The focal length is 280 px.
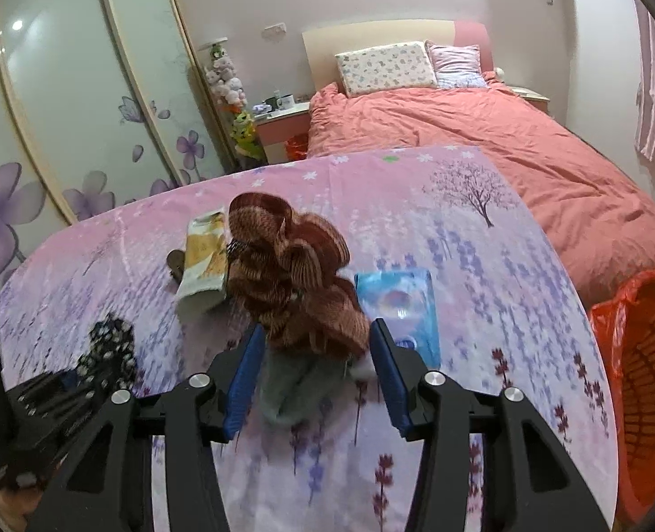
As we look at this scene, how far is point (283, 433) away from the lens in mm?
144

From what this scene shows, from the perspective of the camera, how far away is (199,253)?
21.2 cm

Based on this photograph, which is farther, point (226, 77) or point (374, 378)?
point (226, 77)

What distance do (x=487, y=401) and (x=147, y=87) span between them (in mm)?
1876

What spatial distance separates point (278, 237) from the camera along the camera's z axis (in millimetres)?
130

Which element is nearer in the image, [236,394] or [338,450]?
[236,394]

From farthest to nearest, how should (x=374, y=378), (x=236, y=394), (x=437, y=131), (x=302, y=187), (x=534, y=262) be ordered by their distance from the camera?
1. (x=437, y=131)
2. (x=302, y=187)
3. (x=534, y=262)
4. (x=374, y=378)
5. (x=236, y=394)

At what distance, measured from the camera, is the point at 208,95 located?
1.79 meters

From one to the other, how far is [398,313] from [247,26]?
233.6 centimetres

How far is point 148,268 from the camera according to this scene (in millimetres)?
286

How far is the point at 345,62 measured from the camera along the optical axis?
1.53 meters

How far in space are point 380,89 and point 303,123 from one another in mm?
594

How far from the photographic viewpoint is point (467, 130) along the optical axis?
1011 millimetres

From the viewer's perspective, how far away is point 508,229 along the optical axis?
0.22 meters

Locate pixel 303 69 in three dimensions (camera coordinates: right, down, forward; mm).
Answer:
(-175, -1512, 1734)

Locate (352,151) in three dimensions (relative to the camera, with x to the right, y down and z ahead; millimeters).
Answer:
(98, -438, 995)

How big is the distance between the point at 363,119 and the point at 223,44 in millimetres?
1379

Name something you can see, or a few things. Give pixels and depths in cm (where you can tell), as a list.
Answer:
- orange basket [641, 392]
- grey folded cloth [291, 392]: 14.2 cm
- brown striped scrunchie [291, 275]: 12.8 cm
